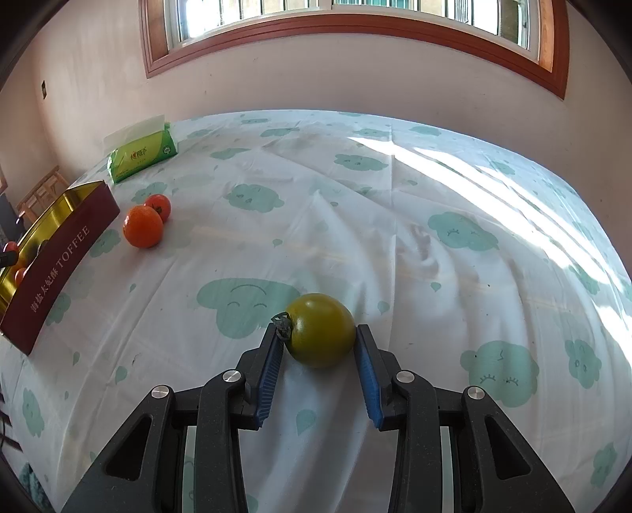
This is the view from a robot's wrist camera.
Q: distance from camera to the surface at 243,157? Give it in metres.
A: approximately 0.294 metres
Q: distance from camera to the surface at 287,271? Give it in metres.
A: approximately 0.163 metres
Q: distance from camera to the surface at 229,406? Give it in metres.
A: approximately 0.065 metres
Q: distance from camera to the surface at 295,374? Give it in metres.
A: approximately 0.116 metres
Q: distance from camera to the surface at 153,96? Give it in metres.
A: approximately 0.684 metres
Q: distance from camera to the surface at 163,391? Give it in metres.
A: approximately 0.064 metres
